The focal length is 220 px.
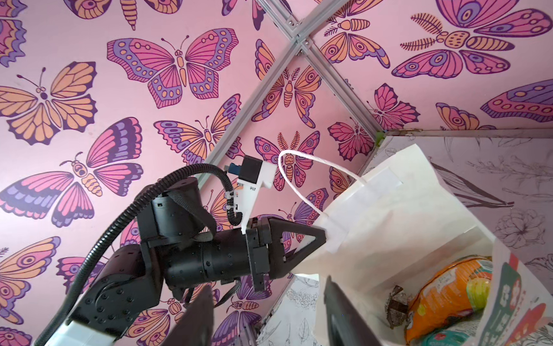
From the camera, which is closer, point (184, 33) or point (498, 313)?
point (498, 313)

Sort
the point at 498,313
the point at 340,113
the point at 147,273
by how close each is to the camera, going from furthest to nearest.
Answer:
1. the point at 340,113
2. the point at 147,273
3. the point at 498,313

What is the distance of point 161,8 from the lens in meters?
0.50

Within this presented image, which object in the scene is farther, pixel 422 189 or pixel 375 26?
pixel 375 26

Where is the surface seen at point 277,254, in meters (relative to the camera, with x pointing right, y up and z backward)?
(0.001, -0.093, -0.266)

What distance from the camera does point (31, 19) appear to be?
1.391 feet

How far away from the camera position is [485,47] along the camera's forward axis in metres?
0.38

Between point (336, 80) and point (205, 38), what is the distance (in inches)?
15.07

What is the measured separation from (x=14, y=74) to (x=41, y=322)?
52.6cm

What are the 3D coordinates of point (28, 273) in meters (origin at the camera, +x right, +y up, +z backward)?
(-0.565, -0.214, -0.473)

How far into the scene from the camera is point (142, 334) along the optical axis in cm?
58.0

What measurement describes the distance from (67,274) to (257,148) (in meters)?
0.55

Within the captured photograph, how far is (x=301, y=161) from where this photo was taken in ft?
2.25

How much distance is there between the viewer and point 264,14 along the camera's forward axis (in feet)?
1.91

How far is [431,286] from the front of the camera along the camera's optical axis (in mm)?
313

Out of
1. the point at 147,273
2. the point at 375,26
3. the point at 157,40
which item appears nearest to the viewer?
the point at 147,273

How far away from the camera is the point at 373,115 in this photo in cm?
71.5

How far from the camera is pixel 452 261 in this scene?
316 mm

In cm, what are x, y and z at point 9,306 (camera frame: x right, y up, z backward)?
(-60.3, -28.3, -46.9)

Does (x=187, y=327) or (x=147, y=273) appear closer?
(x=187, y=327)

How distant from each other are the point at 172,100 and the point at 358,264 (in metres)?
0.52

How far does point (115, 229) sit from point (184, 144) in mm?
405

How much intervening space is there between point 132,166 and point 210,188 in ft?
0.64
